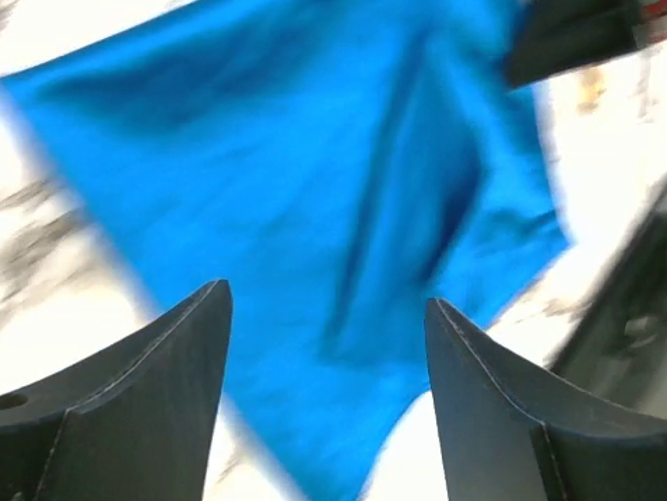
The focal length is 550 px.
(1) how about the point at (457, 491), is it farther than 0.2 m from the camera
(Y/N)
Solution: N.
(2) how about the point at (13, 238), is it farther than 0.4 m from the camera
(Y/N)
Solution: N.
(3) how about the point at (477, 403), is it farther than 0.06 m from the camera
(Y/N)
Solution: Y.
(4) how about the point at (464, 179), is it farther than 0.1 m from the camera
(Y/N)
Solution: Y.
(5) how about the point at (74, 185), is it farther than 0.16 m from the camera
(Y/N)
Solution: Y.
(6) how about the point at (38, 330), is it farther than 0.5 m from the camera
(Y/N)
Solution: N.
